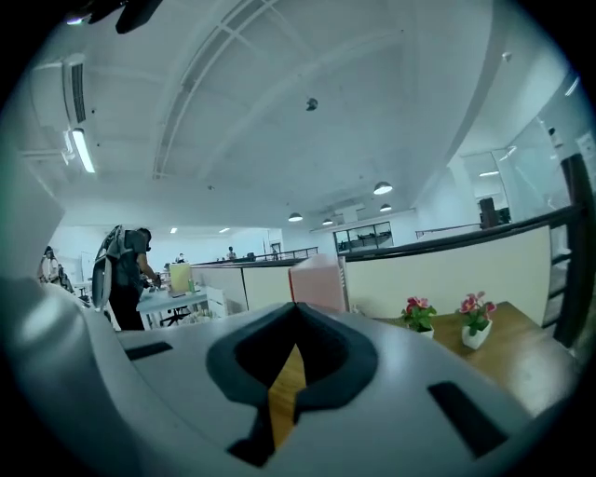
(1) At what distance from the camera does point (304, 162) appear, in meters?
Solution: 3.821 meters
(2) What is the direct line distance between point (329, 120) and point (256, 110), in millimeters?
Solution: 1460 millimeters
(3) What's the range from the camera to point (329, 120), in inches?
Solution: 95.3 inches
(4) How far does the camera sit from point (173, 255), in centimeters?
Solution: 445.7 centimeters
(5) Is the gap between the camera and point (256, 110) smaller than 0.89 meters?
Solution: no
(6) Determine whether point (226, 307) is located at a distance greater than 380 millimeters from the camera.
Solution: yes
